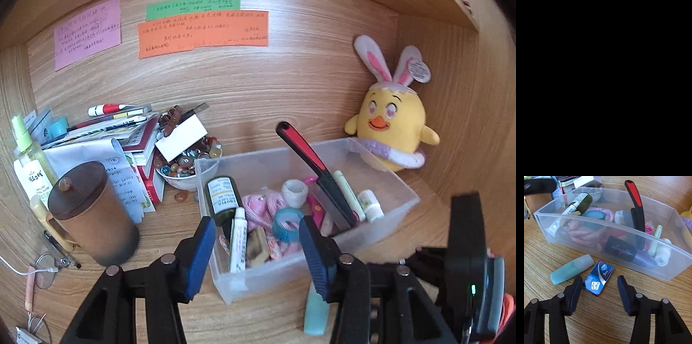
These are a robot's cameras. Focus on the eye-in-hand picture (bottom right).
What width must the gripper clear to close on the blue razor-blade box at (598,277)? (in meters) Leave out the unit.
0.027
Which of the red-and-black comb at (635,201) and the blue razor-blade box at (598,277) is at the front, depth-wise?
blue razor-blade box
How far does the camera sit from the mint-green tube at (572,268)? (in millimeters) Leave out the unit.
133
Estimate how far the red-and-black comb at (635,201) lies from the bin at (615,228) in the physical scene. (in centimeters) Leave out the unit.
11.7
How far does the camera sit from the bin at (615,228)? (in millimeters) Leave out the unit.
89
